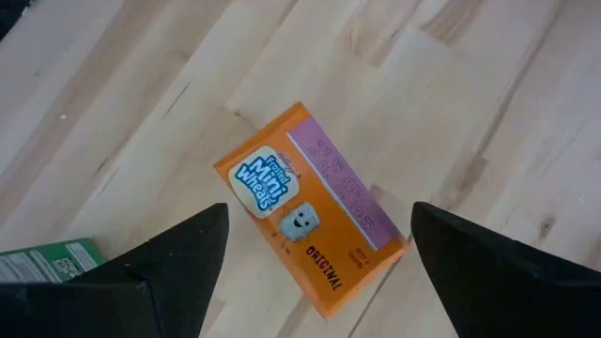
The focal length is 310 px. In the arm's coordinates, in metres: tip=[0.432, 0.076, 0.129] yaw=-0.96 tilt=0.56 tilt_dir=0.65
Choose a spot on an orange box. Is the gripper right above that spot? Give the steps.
Orange box: pixel (336, 240)
Where the gripper would land: (326, 220)
Offset right in the picture: about 0.003 m
Offset up in the picture: about -0.007 m
Picture right, in the arm's axes = (cos(yaw), sin(yaw)) = (cos(-0.96), sin(-0.96)) = (0.574, -0.819)
Picture up, in the arm's axes = (-sin(yaw), cos(yaw)) = (0.819, 0.574)
Move = offset right * picture right + offset up * picture up = 0.003 * (0.574, -0.819) + (-0.007) * (0.819, 0.574) = (-0.004, -0.006) m
New position = tip + move = (0.432, 0.076) + (-0.004, -0.006) = (0.428, 0.070) m
Length of the move = sqrt((-0.004)^2 + (-0.006)^2) = 0.007 m
Lined up (within 0.02 m)? 0.007 < 0.02, so yes
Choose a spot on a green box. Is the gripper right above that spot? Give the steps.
Green box: pixel (51, 263)
Where the gripper would land: (326, 220)
Offset right in the picture: about -0.160 m
Offset up in the picture: about -0.023 m
Picture right, in the arm's axes = (cos(yaw), sin(yaw)) = (cos(-0.96), sin(-0.96)) = (0.574, -0.819)
Picture up, in the arm's axes = (-sin(yaw), cos(yaw)) = (0.819, 0.574)
Move = offset right * picture right + offset up * picture up = -0.160 * (0.574, -0.819) + (-0.023) * (0.819, 0.574) = (-0.111, 0.118) m
New position = tip + move = (0.432, 0.076) + (-0.111, 0.118) = (0.321, 0.194) m
Length of the move = sqrt((-0.111)^2 + 0.118^2) = 0.162 m
Lined up (within 0.02 m)? 0.162 >= 0.02, so no
